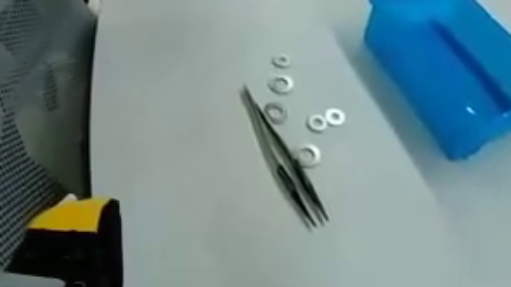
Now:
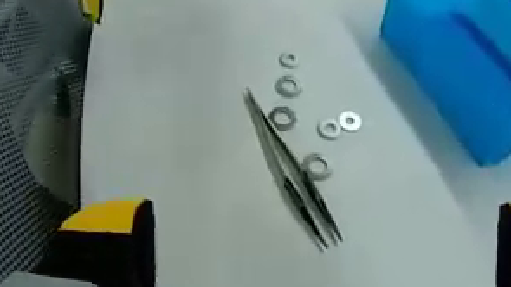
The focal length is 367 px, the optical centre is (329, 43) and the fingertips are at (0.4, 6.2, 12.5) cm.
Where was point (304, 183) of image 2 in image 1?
[295, 170]
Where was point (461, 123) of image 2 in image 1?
[435, 122]
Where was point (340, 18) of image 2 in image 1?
[327, 24]
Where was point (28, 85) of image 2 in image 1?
[27, 69]
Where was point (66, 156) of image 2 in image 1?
[68, 142]
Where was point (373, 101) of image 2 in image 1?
[356, 99]
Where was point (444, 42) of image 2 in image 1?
[422, 49]
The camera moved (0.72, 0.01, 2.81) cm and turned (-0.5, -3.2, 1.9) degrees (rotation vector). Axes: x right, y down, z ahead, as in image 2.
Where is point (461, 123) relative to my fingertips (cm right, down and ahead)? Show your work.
Match in image 1: (435, 122)
Lens distortion: small
With the camera's turn undone = (435, 122) rotated by (0.5, 3.2, -1.9) degrees = (460, 116)
Disparity in y = 116 - 123 = -7 px, too small to triangulate
Estimated depth ≈ 24.9 cm
Right of the camera ≈ 9.5 cm
Down from the camera ≈ 5.8 cm
Offset = (right, down, depth) - fingertips = (9.5, 5.8, 24.9) - (0.4, 6.2, 12.5) = (9.1, -0.4, 12.4) cm
Between the fingers? no
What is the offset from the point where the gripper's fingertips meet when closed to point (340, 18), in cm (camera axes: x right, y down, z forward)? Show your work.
Match in image 1: (327, 24)
Lens distortion: small
With the camera's turn undone = (327, 24) rotated by (0.5, 3.2, -1.9) degrees = (347, 20)
Disparity in x = 347 - 340 = 7 px, too small to triangulate
Estimated depth ≈ 34.0 cm
Right of the camera = (x - centre x) * depth / focal length = (340 - 329) * 34.0 / 367 = 1.0 cm
Down from the camera = (y - centre y) * depth / focal length = (18 - 43) * 34.0 / 367 = -2.3 cm
Offset = (right, down, depth) - fingertips = (1.0, -2.3, 34.0) - (0.4, 6.2, 12.5) = (0.6, -8.5, 21.5) cm
Between the fingers? no
